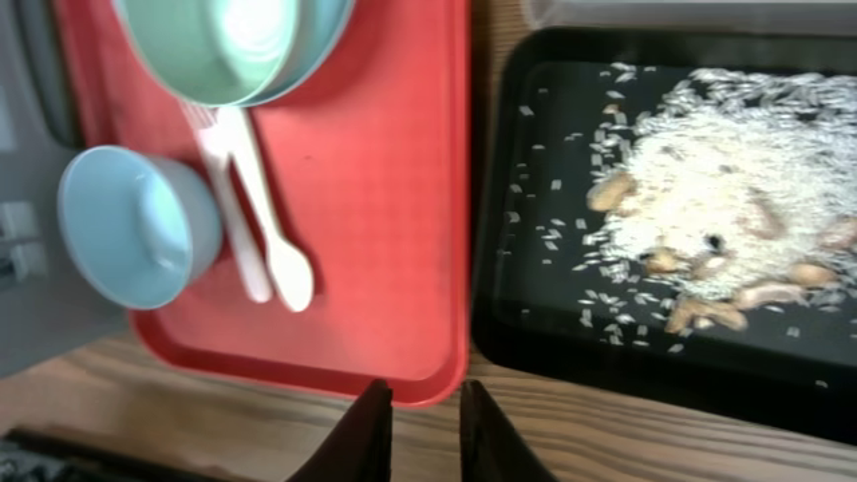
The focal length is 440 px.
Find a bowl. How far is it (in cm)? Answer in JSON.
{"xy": [138, 208], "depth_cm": 35.5}
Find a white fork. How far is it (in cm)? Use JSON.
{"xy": [201, 118], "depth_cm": 31.3}
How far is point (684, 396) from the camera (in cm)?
24.5
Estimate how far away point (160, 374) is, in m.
0.408
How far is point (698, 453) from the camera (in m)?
0.278
